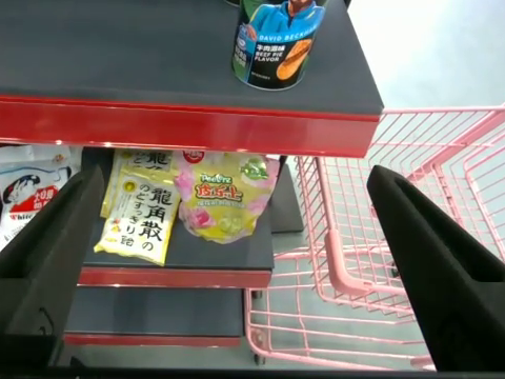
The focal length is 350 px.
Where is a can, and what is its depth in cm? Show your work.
Pixel: (275, 36)
Edge pixels: (234, 38), (312, 46)
Size in pixels = √((312 - 234)² + (46 - 38)²) = 78 px
Actual size ≈ 6.1 cm
Distance from the camera = focal length · actual size / size in pixels = 350 · 6.1 / 78 = 27.4 cm
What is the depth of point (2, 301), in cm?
7.0
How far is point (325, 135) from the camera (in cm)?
30.2
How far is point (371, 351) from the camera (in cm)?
100.7
